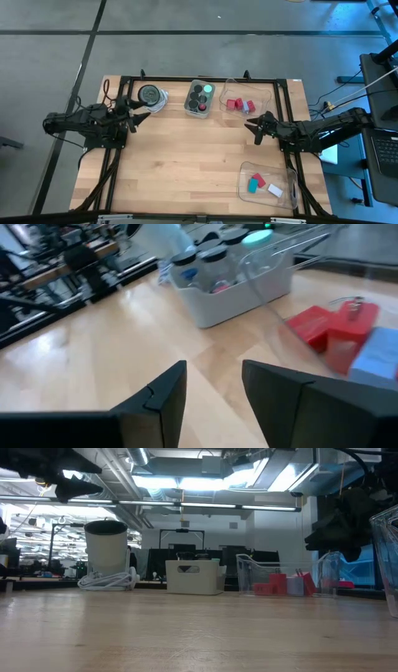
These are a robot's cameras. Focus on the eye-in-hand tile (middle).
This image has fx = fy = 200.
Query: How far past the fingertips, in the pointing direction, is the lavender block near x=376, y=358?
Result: Something like 43 millimetres.
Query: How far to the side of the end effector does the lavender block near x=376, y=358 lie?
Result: Maybe 127 millimetres to the right.
